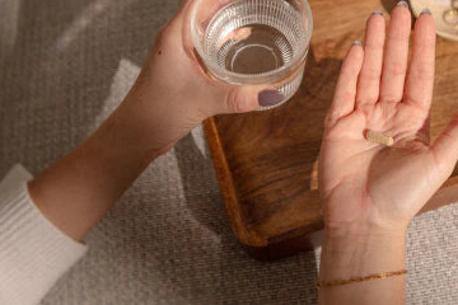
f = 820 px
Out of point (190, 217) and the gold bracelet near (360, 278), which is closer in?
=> The gold bracelet near (360, 278), by the look of it.
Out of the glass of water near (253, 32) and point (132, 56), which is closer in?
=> The glass of water near (253, 32), by the look of it.
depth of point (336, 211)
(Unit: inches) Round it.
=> It's 22 inches away.
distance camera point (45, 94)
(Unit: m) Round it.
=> About 0.76 meters from the camera.
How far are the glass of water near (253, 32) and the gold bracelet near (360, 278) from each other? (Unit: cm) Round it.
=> Roughly 20 centimeters in a straight line.
